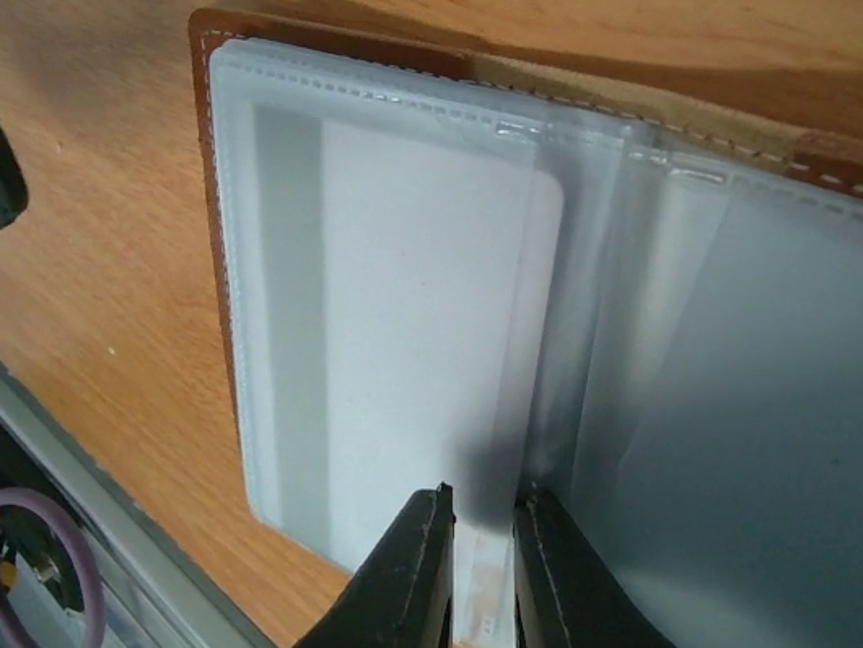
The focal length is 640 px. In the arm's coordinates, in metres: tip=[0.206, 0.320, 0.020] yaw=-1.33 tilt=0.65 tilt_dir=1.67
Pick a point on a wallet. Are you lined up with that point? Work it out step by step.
Wallet: at (510, 272)
Spot straight below the gripper: (483, 523)
Error right in the picture: about 0.006 m
Error up in the picture: about 0.042 m
Picture right, in the arm's axes = (cos(yaw), sin(yaw)) = (cos(-1.33), sin(-1.33)) = (0.238, -0.971)
Picture up, in the arm's axes = (-sin(yaw), cos(yaw)) = (0.971, 0.238)
Move = error right * picture right + error up * picture up = 0.006 * (0.238, -0.971) + 0.042 * (0.971, 0.238) = (0.042, 0.004) m
New position = tip + move = (0.206, 0.320) + (0.042, 0.004) = (0.248, 0.324) m
Distance to move = sqrt(0.042^2 + 0.004^2) = 0.042 m
Lined up (within 0.02 m)? 0.042 >= 0.02, so no
